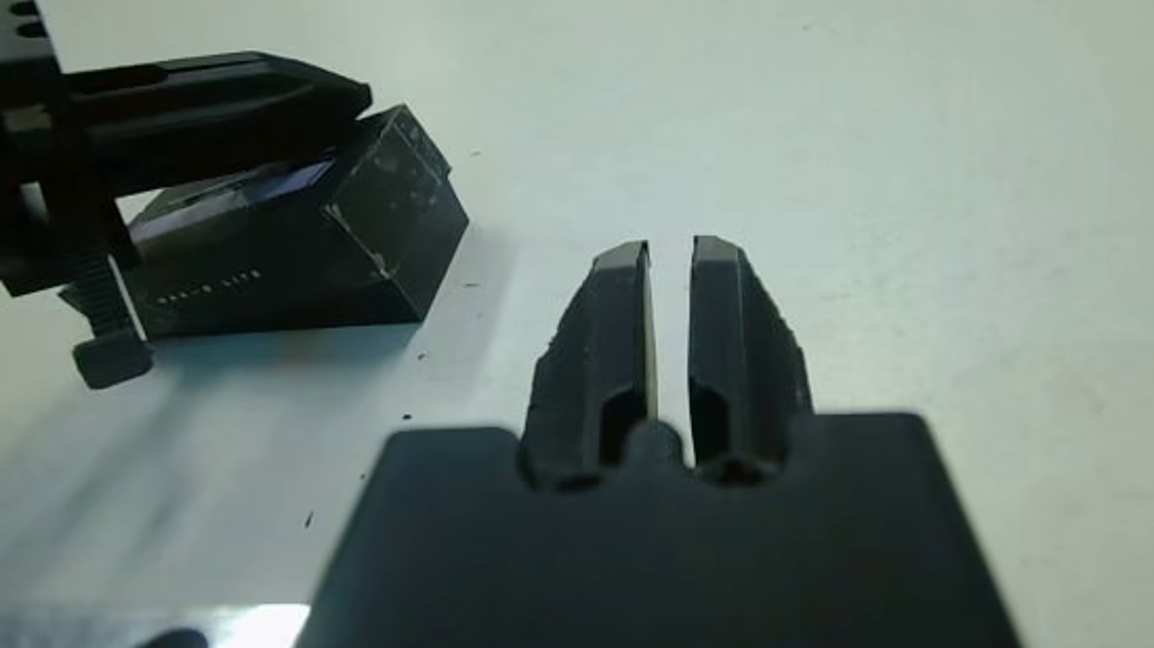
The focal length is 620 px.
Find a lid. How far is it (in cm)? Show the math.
Location: (295, 236)
Edge pixels: (267, 169), (325, 327)
Span in the image = √((325 − 267)² + (327 − 169)²) = 168 px
Actual span ≈ 5.0 cm
Distance = focal length × actual span / span in the image = 620 × 5.0 / 168 = 18.5 cm
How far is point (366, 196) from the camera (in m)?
0.18
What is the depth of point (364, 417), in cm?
16.9
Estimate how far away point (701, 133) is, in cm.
23.7
